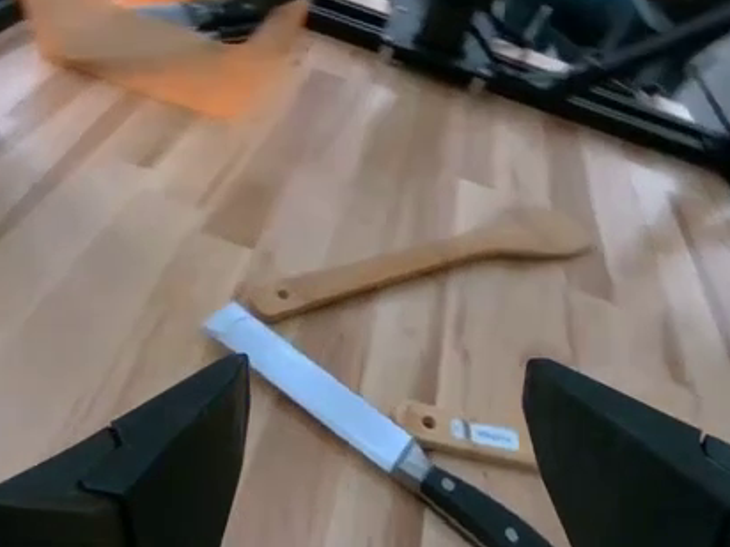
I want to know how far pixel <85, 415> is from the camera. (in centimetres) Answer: about 26 cm
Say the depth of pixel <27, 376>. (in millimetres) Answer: about 266 mm
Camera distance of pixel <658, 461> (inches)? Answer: about 3 in
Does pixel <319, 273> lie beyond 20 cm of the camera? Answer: yep
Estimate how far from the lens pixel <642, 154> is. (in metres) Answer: about 0.67 m
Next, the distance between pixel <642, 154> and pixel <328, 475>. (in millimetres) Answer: about 566 mm
